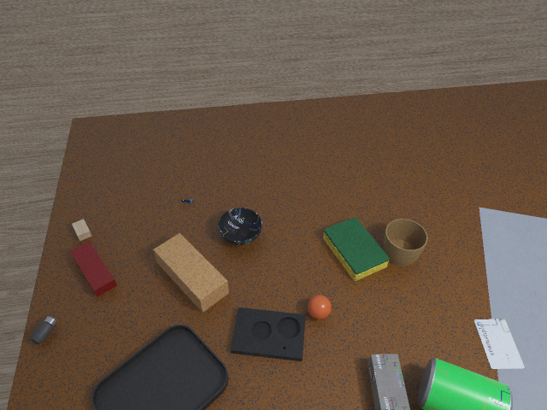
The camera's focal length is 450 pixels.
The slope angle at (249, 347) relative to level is 1 deg.
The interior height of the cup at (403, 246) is 5 centimeters.
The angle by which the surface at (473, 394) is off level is 14 deg.
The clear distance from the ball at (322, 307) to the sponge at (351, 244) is 7 centimeters.
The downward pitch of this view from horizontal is 47 deg.
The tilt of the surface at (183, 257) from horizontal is 0 deg.
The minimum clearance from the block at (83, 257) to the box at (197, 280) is 8 centimeters.
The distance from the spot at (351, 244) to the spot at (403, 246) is 11 centimeters.
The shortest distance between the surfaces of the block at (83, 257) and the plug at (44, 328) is 7 centimeters.
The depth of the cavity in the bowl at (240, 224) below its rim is 3 centimeters.
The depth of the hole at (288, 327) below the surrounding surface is 1 centimeter.
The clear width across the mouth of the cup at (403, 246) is 7 centimeters.
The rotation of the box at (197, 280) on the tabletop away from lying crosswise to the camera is 47 deg.
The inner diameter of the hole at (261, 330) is 3 centimeters.
